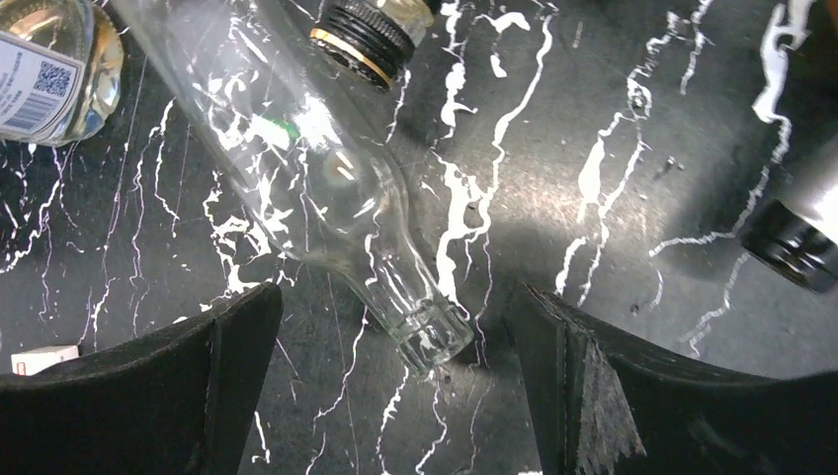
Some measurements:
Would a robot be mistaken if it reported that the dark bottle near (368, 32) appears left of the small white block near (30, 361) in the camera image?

yes

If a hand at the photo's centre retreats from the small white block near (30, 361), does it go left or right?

right

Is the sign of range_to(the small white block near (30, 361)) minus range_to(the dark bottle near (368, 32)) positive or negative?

positive

